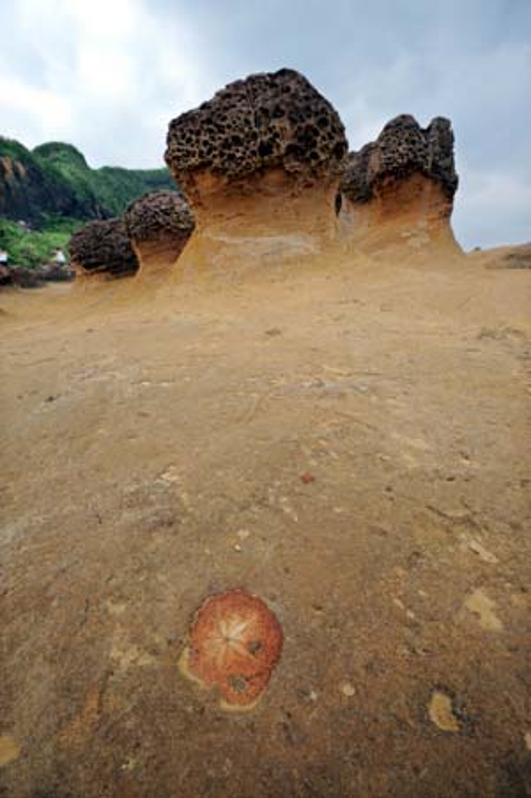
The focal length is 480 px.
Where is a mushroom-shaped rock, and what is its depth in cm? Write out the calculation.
Pixel: (259, 170)
Edges: (230, 269), (284, 69)
Span in pixels = sqrt((284 - 230)^2 + (269 - 69)^2) = 207 px
Real span: about 203.9 cm
Distance from the camera = focal length * real span / span in pixels = 480 * 203.9 / 207 = 472.8 cm
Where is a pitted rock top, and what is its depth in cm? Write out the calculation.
Pixel: (259, 130)
Edges: (169, 140), (340, 121)
Span in pixels = sqrt((340 - 169)^2 + (140 - 121)^2) = 172 px
Real span: about 166.7 cm
Distance from the camera = focal length * real span / span in pixels = 480 * 166.7 / 172 = 465.2 cm
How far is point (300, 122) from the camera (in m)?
4.634
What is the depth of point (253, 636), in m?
1.399
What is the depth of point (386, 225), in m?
6.617
